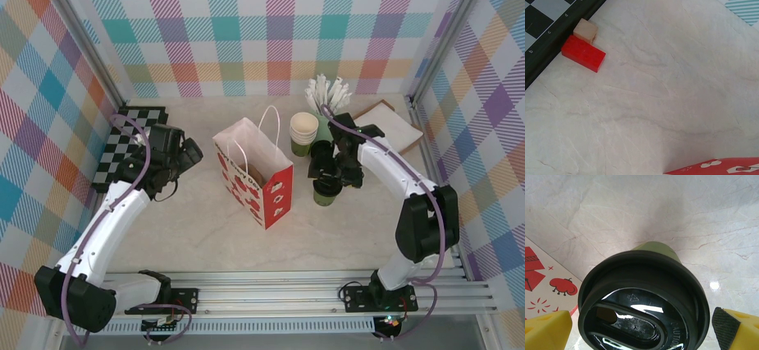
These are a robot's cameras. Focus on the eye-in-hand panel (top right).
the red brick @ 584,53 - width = 4 centimeters.
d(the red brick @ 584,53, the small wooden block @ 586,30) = 4 centimeters.
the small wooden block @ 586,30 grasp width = 3 centimeters.
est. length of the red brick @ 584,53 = 6 centimeters.
